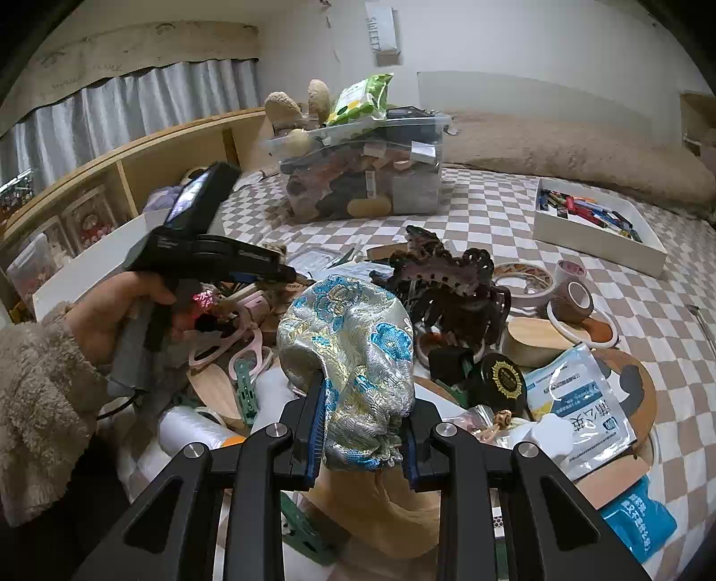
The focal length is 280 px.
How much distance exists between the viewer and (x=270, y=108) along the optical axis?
0.450 m

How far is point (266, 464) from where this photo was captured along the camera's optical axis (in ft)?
0.206

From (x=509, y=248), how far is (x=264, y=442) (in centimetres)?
41.4

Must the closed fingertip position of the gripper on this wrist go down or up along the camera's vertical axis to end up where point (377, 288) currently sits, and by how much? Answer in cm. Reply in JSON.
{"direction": "up", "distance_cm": 4.5}

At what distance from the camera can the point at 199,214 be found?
0.599 ft

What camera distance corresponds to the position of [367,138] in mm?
441

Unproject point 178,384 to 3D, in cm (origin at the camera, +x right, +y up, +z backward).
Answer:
(-17.6, -7.4, -21.8)

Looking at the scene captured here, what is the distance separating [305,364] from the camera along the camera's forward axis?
0.122m

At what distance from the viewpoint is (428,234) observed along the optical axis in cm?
27.5

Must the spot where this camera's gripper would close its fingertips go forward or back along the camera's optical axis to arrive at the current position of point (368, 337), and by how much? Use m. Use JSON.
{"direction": "back", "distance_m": 0.031}

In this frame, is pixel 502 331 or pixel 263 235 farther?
pixel 263 235

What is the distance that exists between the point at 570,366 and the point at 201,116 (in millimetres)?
1489

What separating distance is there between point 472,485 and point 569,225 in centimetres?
45.2

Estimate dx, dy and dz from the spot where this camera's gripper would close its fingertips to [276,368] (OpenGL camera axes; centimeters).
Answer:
(-7.1, -1.4, -8.9)

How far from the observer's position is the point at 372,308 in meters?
0.110

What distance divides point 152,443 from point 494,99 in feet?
4.666

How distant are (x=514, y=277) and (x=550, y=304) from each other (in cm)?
9.5

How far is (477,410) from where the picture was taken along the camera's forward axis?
0.504ft

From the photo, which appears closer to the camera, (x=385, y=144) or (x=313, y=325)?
(x=313, y=325)

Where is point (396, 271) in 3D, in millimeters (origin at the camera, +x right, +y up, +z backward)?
(29, 29, -218)

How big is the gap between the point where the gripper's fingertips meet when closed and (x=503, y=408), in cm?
10.3

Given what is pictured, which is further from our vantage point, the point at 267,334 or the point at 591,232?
the point at 591,232

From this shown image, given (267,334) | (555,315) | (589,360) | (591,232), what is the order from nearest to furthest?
1. (589,360)
2. (555,315)
3. (267,334)
4. (591,232)

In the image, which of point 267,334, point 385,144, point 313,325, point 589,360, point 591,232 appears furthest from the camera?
point 385,144

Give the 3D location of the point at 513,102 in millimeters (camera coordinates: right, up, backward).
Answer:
(652, 876, -792)

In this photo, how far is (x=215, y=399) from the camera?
0.183 metres

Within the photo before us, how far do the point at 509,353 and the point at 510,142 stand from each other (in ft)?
2.827
